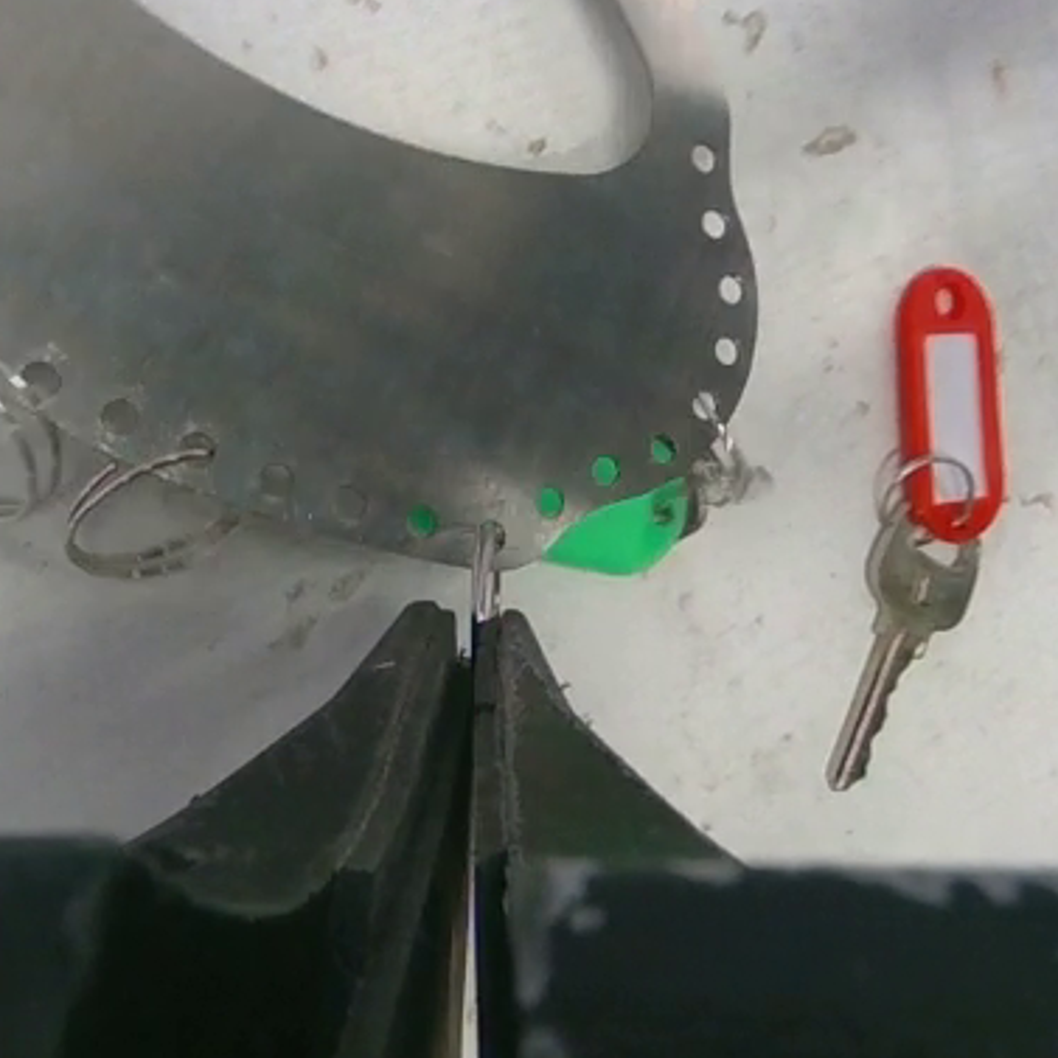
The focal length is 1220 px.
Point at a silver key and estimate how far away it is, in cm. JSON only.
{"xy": [919, 587], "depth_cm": 21.7}
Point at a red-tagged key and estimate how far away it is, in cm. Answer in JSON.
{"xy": [944, 307], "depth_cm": 21.9}
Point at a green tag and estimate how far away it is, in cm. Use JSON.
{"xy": [613, 545], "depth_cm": 18.3}
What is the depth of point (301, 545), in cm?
16.7
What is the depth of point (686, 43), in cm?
18.8
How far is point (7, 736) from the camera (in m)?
0.152
